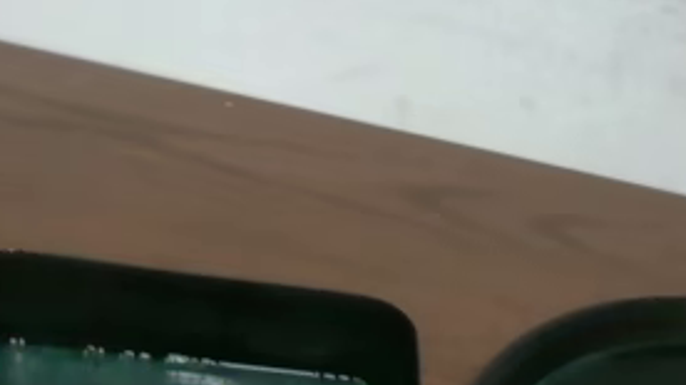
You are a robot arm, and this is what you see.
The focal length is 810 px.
Is point (446,113) more distant from the camera than 100 cm?
=> no
How far is point (177,306) from me, looking through this camera in centimetres?
=> 34.7 cm
quick q: point (299,336) under 19 cm from the cam?
=> no
Where along the depth axis is point (190,73), counting from the camera in centimetres?
=> 64.4 cm
Kindly provide the distance between point (190,73) and point (177,306). Answer in centimetres.
=> 33.1 cm
